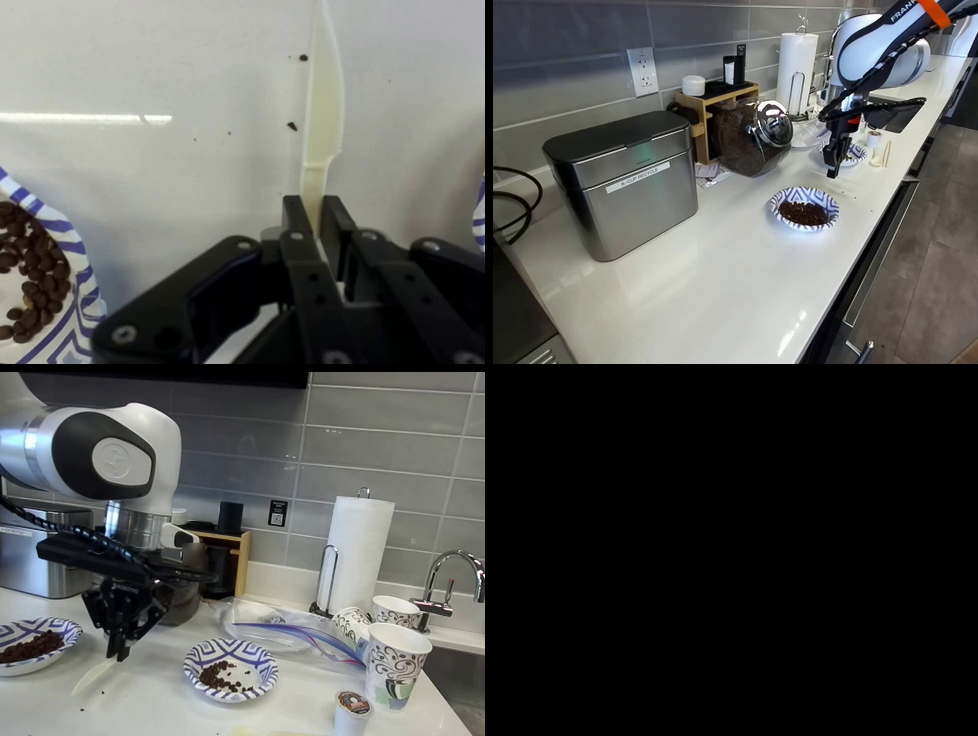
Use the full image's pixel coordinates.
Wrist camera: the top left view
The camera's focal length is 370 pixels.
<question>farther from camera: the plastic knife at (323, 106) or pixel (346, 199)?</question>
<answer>pixel (346, 199)</answer>
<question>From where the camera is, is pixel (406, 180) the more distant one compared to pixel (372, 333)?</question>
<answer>Yes</answer>
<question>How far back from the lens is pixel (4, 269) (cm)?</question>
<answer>19.9</answer>
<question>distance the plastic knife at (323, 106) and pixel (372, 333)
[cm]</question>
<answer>9.7</answer>
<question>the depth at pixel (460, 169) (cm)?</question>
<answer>21.0</answer>
